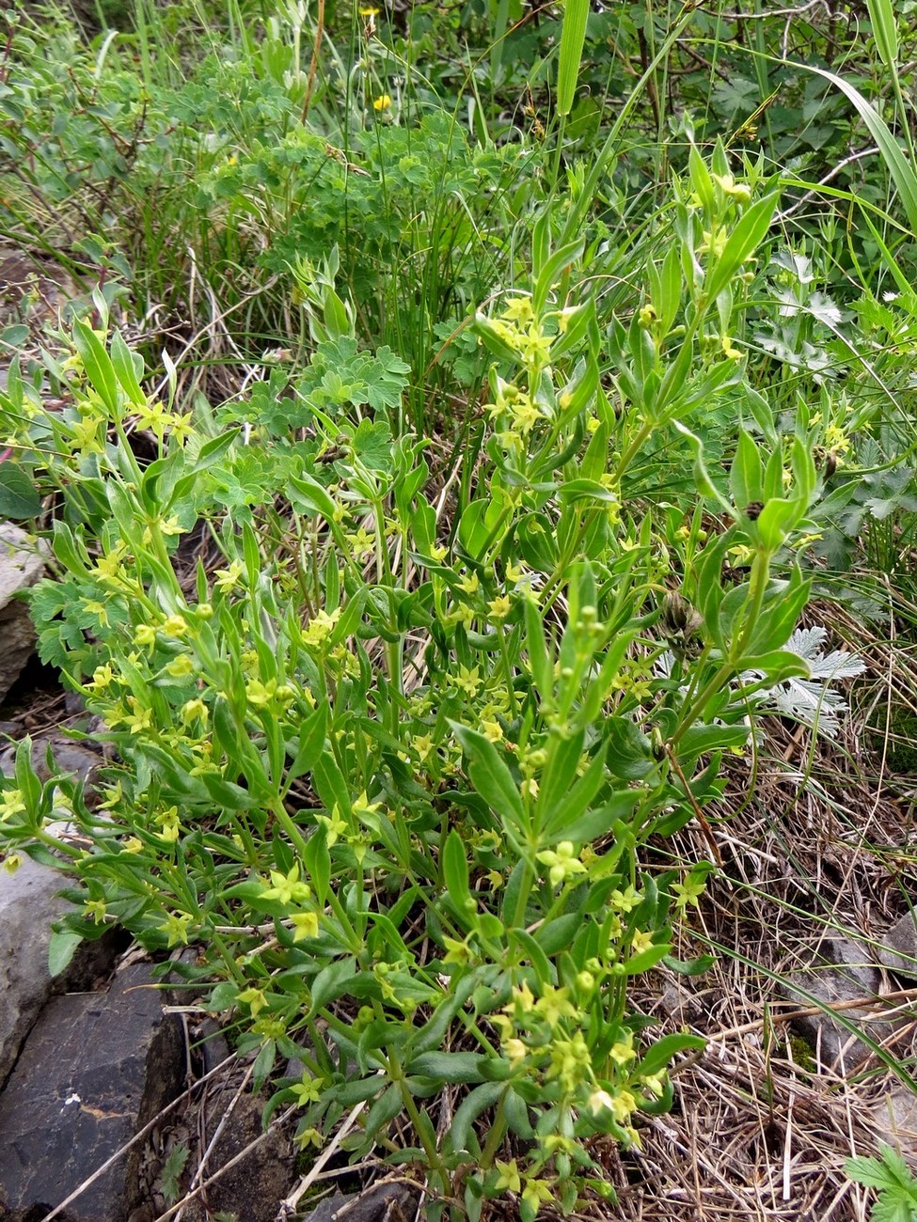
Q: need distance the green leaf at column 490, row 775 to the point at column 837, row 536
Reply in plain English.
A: Between the green leaf at column 490, row 775 and the point at column 837, row 536, the distance is 389mm.
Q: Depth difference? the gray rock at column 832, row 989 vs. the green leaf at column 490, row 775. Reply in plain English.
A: The gray rock at column 832, row 989 is farther from the camera than the green leaf at column 490, row 775 by 225mm.
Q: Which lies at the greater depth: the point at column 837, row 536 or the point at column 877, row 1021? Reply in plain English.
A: Seen from the camera, of the point at column 837, row 536 and the point at column 877, row 1021 the further one is the point at column 837, row 536.
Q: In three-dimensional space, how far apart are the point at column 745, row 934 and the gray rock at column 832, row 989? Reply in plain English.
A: distance from the point at column 745, row 934 to the gray rock at column 832, row 989 is roughly 49mm
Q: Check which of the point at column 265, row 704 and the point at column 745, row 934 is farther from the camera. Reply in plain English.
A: Between the point at column 265, row 704 and the point at column 745, row 934, the object deeper in the scene is the point at column 745, row 934.
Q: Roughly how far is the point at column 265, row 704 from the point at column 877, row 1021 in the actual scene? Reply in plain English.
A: From the point at column 265, row 704 to the point at column 877, row 1021 it is 350mm.
